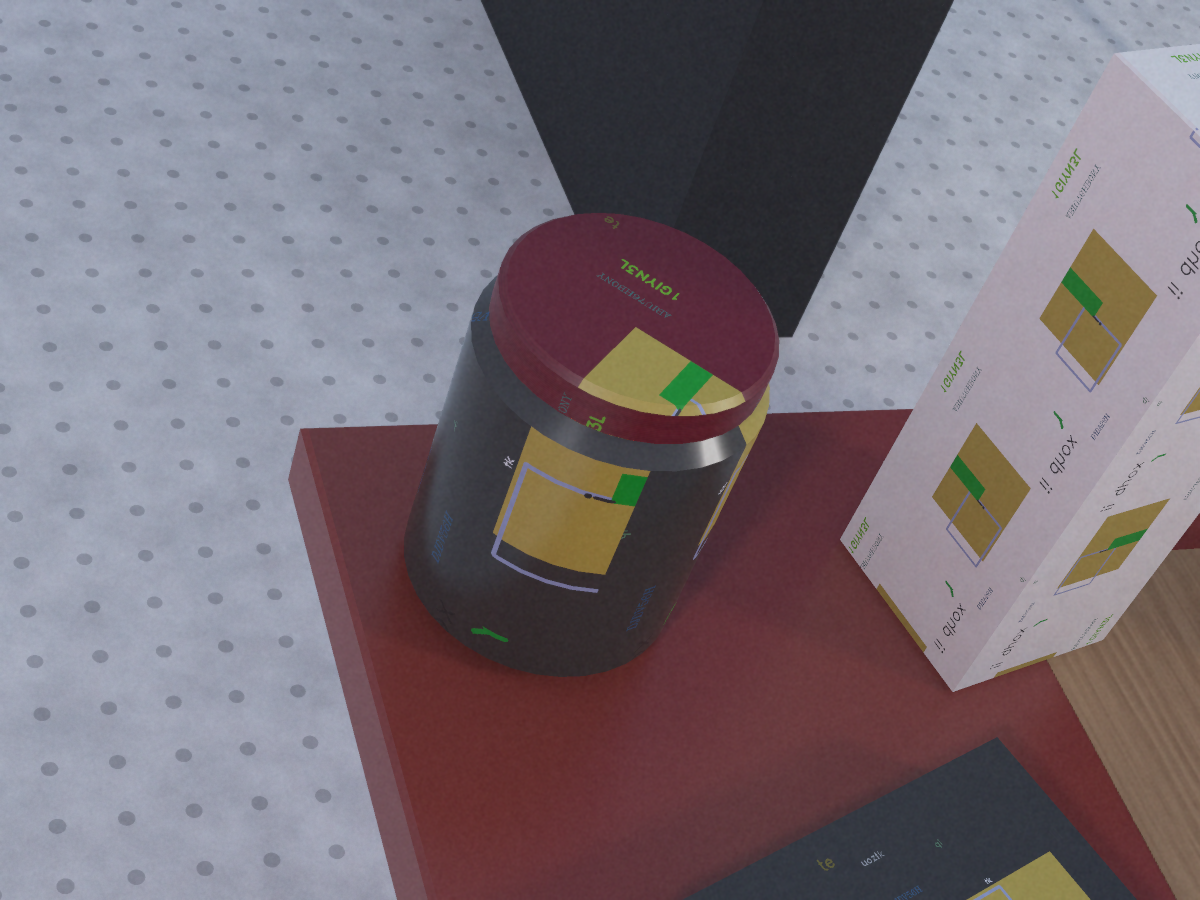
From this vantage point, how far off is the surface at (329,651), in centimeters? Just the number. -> 139.5
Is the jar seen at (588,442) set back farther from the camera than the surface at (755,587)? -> no
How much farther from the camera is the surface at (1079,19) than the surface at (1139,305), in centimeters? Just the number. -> 193.6
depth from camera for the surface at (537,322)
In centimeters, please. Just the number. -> 49.5
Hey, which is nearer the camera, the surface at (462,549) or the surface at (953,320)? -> surface at (462,549)
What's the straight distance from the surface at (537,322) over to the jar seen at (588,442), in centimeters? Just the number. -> 3.5
